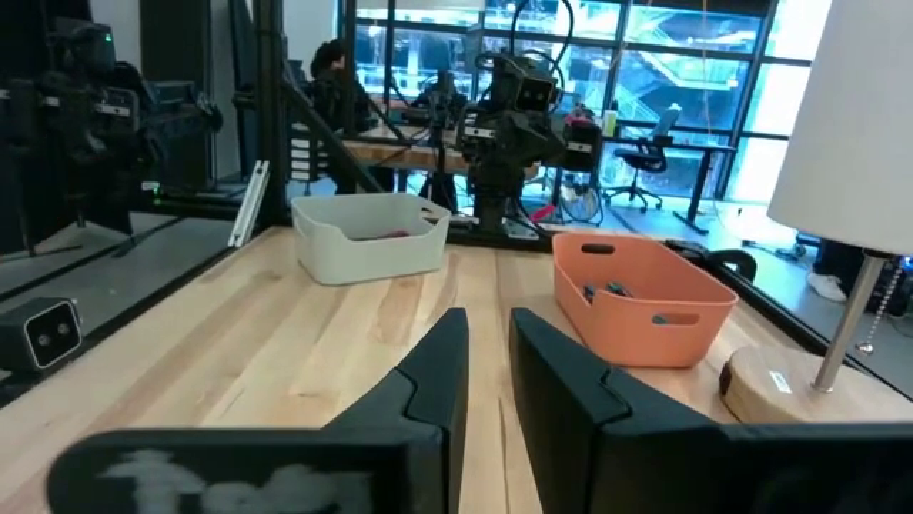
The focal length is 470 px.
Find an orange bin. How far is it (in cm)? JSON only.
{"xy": [654, 327], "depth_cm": 43.0}
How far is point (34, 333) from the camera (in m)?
0.349
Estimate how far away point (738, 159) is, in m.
4.351
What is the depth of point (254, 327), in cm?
46.7
